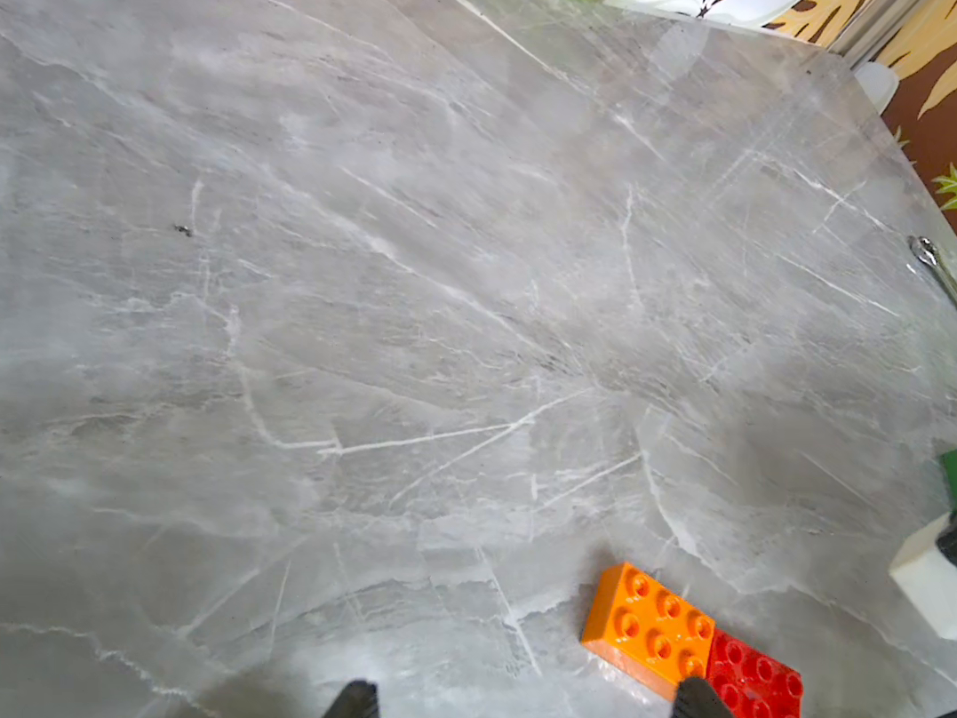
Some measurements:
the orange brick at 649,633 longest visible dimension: 5.2 cm
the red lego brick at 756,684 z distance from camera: 25.1 cm
